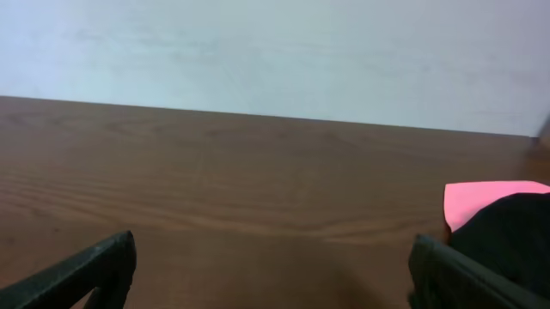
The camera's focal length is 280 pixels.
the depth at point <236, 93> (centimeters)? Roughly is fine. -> 60 cm
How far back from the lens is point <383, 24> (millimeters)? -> 520 mm
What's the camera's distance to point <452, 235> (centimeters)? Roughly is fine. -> 29 cm
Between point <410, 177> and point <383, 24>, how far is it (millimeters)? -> 291 mm
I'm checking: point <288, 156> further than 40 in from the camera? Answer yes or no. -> No
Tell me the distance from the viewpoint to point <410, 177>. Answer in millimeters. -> 445 mm
